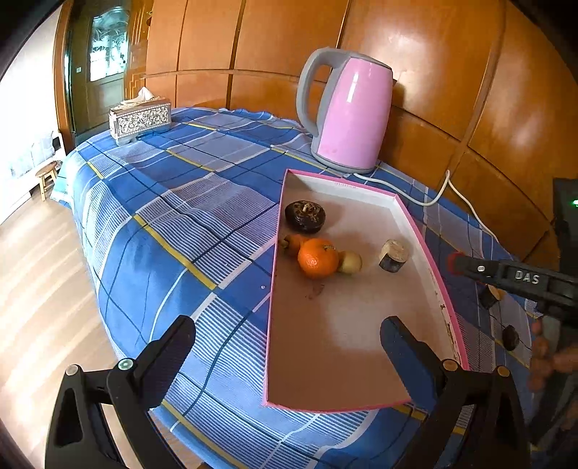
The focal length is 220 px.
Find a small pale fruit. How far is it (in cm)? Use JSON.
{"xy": [349, 262], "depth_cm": 20.8}
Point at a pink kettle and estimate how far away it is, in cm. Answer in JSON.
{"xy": [352, 115], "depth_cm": 32.9}
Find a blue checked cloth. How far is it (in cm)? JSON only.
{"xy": [173, 224], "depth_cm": 23.3}
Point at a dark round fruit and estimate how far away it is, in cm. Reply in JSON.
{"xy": [305, 215], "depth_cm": 24.4}
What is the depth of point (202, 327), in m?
0.17
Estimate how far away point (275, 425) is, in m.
0.15
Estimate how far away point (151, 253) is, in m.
0.20
